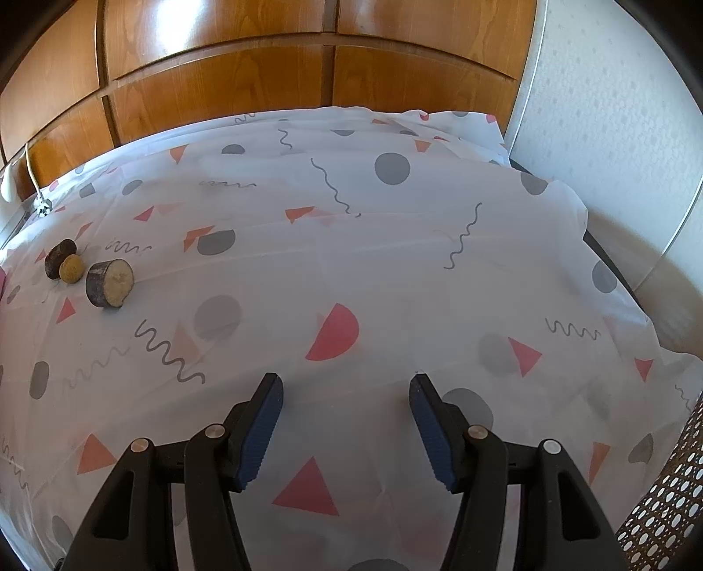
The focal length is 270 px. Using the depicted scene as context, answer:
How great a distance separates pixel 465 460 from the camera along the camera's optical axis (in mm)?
65

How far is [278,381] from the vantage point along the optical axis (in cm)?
11.0

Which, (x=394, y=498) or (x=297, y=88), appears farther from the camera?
(x=297, y=88)

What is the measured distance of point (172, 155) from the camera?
0.780 feet

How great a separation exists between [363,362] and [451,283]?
8.3cm

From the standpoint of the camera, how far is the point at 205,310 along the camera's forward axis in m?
0.143

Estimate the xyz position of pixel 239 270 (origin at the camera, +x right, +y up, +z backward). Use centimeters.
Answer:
(-6.8, 2.3, -16.3)

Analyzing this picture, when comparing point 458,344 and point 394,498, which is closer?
point 394,498

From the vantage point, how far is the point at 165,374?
11.6cm

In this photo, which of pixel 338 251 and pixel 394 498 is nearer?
pixel 394 498

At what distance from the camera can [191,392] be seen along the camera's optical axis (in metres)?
0.112

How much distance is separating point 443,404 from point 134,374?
0.509ft

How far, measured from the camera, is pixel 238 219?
7.72 inches

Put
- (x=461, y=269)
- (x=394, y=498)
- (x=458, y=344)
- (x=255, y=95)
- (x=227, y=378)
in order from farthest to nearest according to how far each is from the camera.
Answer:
(x=255, y=95), (x=461, y=269), (x=458, y=344), (x=227, y=378), (x=394, y=498)

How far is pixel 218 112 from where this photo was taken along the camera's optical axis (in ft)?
1.024

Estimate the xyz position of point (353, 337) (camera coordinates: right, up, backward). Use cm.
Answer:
(0.4, -1.6, -13.9)

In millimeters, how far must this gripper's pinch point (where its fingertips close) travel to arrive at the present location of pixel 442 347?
54

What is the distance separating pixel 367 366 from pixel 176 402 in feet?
0.322

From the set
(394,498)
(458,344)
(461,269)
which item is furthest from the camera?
(461,269)

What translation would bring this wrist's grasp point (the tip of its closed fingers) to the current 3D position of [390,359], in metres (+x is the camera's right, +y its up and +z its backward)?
(0.021, 0.010, -0.003)

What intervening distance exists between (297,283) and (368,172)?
0.413 feet

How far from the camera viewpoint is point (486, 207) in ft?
0.658

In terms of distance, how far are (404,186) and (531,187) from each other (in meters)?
0.121

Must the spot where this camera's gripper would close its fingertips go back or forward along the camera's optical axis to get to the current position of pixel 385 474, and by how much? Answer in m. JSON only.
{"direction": "back", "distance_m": 0.032}

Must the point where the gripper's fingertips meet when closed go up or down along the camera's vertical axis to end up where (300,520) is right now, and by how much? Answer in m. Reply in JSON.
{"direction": "down", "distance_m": 0.049}

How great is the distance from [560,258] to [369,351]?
210 millimetres

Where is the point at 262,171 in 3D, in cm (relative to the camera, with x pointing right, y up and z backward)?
(-8.6, 13.9, -24.2)
